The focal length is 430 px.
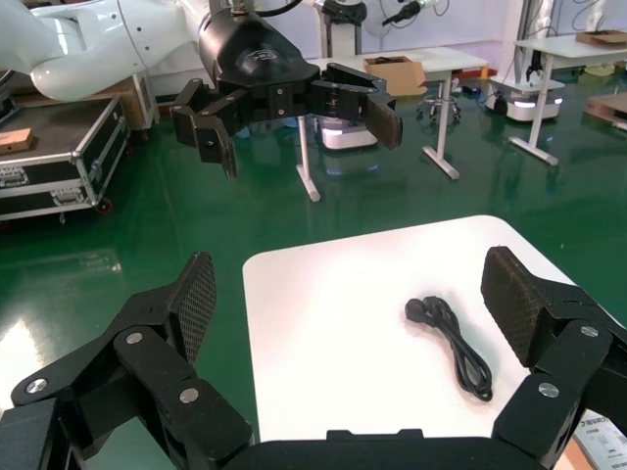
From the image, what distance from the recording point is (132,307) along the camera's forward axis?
111 millimetres

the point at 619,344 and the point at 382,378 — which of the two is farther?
the point at 382,378

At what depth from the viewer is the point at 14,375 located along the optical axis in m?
1.685

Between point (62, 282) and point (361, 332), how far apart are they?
78.05 inches

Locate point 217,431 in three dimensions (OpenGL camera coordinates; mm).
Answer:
(-17, -34, -73)

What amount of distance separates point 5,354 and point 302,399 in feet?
5.665

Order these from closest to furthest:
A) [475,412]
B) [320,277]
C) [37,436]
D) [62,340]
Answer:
[37,436], [475,412], [320,277], [62,340]

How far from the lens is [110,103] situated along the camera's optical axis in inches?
124.85

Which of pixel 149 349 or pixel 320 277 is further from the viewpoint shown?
pixel 320 277

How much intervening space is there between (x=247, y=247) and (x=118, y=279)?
0.674 metres

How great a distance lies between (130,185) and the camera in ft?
10.180

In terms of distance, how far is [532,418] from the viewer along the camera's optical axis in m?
0.072

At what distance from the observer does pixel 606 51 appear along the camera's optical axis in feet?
9.038

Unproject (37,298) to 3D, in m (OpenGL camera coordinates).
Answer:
(-1.338, -0.307, -2.079)

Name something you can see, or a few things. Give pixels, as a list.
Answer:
- cable (458, 343)

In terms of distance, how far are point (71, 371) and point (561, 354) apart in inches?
4.12

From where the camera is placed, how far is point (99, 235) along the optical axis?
2539mm

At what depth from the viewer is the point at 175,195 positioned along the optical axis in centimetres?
293.0
